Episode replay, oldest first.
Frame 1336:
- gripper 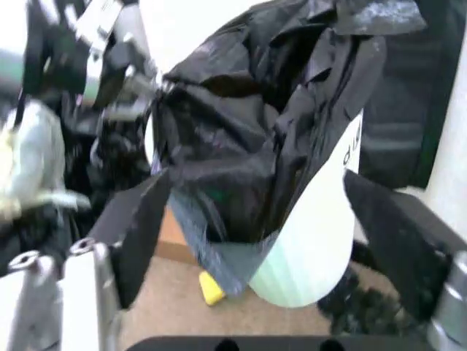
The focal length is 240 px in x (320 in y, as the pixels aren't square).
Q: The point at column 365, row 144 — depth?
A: Approx. 42 cm
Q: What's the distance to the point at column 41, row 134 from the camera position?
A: Approx. 73 cm
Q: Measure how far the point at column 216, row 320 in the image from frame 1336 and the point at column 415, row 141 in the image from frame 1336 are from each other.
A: Approx. 49 cm
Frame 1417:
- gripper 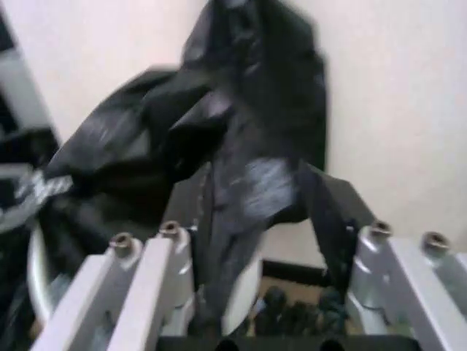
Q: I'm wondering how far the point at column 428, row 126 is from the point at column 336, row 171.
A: Approx. 17 cm
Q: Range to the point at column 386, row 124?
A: Approx. 44 cm
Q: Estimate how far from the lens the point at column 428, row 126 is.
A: Approx. 42 cm
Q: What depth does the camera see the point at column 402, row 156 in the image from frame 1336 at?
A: Approx. 42 cm
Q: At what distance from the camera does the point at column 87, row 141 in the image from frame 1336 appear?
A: Approx. 87 cm
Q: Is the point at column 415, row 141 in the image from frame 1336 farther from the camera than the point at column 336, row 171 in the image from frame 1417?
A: No
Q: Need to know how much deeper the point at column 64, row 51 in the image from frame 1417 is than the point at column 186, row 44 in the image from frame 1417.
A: Approx. 10 cm
